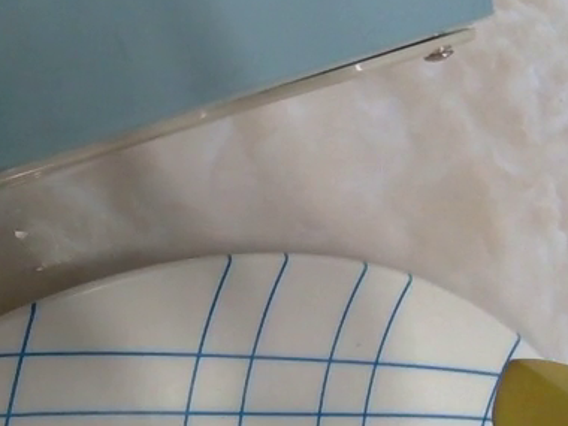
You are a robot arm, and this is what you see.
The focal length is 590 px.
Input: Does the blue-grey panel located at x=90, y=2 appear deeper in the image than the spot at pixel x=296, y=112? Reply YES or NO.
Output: NO
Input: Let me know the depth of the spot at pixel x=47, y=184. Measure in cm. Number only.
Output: 10.9
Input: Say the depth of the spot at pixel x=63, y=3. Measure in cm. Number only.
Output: 5.5
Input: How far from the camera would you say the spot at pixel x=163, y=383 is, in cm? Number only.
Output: 12.4
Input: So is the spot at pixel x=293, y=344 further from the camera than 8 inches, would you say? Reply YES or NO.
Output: NO
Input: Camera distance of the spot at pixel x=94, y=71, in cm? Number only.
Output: 5.7
